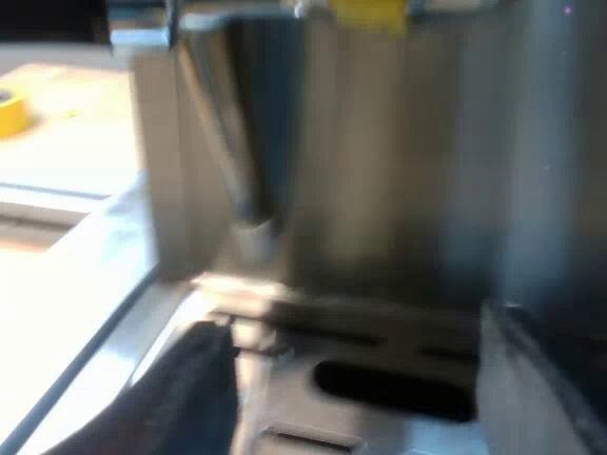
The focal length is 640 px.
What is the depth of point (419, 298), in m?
0.249
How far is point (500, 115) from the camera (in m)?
0.208
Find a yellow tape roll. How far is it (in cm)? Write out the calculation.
Location: (11, 113)
Endpoints: (16, 95), (16, 134)
Size in pixels = 134 - 95 = 39 px
Actual size ≈ 3.0 cm
Depth = focal length · actual size / size in pixels = 640 · 3.0 / 39 = 49.2 cm
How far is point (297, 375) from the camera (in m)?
0.215
